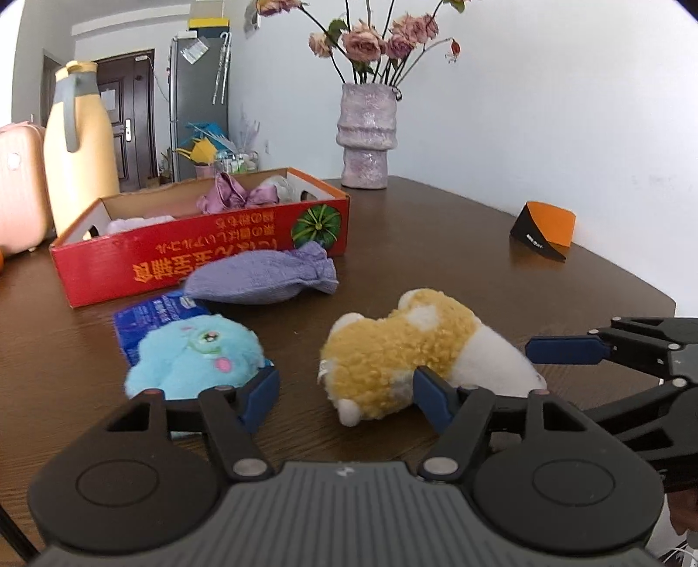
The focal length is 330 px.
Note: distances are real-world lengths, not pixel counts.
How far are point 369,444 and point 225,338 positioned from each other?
10.3 centimetres

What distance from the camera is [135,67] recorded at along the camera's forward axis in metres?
2.91

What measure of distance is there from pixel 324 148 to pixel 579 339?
130.6 cm

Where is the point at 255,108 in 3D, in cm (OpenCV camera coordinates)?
(-63.2, -126.1, 194.1)

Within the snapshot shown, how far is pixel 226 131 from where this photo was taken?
8.845ft

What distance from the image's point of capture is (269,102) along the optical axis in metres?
1.70

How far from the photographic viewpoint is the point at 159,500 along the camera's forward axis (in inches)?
1.65

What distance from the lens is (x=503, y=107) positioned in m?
0.56

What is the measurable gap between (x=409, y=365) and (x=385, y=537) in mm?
126

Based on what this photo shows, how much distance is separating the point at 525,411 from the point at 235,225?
297 mm

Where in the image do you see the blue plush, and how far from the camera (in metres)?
(196, 353), 0.172 metres

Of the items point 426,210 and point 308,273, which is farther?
point 426,210

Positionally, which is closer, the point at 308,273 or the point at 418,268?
the point at 308,273

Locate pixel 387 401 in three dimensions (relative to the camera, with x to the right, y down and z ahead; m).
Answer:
(0.021, 0.056, 0.159)

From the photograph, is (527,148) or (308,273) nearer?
(308,273)

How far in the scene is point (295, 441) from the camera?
0.17 meters

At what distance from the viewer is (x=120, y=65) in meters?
2.77

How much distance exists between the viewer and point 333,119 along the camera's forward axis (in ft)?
3.87
